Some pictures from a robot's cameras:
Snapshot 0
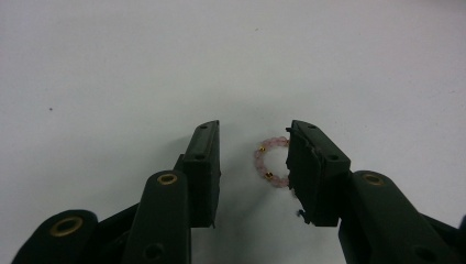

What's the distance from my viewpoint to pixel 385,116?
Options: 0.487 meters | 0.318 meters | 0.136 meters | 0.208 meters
0.136 meters
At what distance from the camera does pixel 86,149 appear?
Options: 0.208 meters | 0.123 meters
0.123 meters
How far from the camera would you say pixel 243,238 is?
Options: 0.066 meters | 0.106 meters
0.106 meters
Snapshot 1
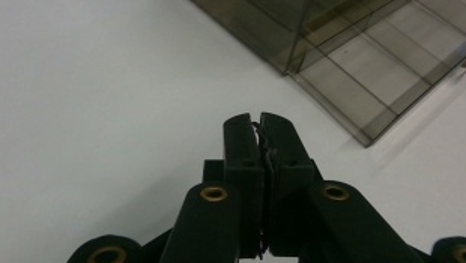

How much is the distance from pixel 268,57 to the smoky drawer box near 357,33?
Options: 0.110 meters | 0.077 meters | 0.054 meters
0.077 meters
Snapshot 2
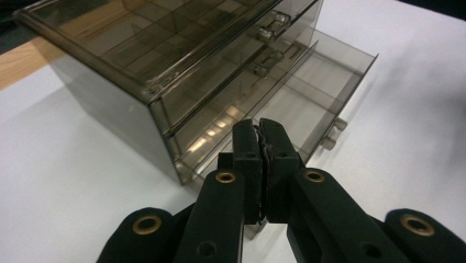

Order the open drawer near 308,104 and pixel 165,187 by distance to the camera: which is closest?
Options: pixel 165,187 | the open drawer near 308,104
pixel 165,187
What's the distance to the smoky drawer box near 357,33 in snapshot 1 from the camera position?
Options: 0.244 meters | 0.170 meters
0.244 meters
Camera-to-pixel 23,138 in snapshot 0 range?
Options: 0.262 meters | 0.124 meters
0.124 meters
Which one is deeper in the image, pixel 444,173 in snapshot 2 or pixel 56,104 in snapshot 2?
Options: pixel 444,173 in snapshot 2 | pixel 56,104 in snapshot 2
pixel 56,104 in snapshot 2
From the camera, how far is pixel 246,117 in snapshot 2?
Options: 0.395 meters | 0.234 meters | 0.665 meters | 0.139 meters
0.234 meters
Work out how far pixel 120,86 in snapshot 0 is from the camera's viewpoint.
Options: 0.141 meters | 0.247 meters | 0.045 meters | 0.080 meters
0.141 meters
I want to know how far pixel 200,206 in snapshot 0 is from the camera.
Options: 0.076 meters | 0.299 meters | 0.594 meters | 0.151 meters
0.076 meters
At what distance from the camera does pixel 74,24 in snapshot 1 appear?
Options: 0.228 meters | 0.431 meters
0.228 meters
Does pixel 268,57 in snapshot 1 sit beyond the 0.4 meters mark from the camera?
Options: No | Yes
No
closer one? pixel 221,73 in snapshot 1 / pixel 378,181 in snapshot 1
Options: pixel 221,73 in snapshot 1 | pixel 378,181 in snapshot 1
pixel 378,181 in snapshot 1
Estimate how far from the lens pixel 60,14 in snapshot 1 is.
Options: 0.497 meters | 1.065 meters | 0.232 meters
0.232 meters
